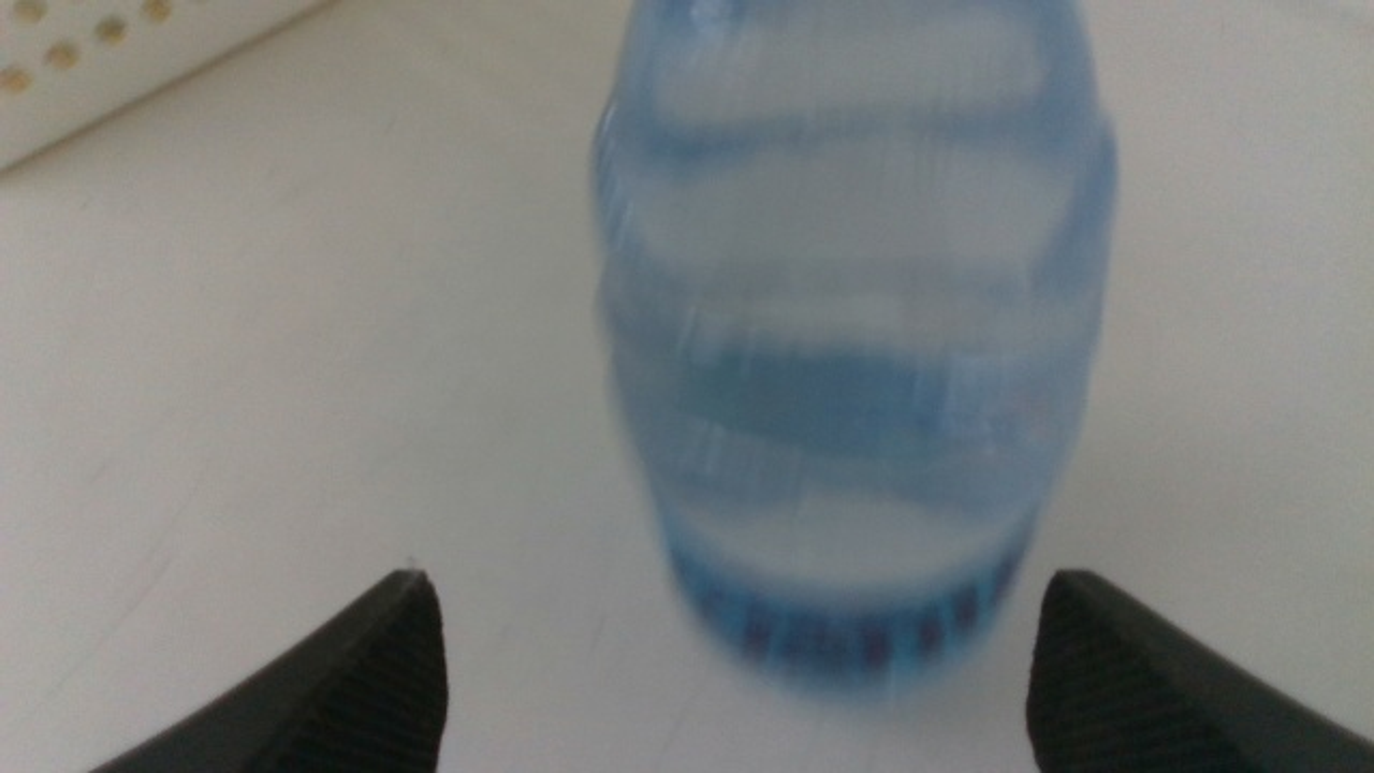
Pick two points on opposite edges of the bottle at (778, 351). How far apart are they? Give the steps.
Actual size ≈ 11.3 cm
Endpoints: (608, 351), (1093, 351)
Size in the image = 1093 - 608 = 485 px
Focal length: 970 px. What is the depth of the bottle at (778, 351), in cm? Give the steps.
Distance from the camera = focal length · actual size / size in the image = 970 · 11.3 / 485 = 22.6 cm
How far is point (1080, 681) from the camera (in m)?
0.105
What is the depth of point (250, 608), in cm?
20.4
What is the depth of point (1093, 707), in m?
0.102
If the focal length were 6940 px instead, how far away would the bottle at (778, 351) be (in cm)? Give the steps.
Distance from the camera = focal length · actual size / size in the image = 6940 · 11.3 / 485 = 161.7 cm
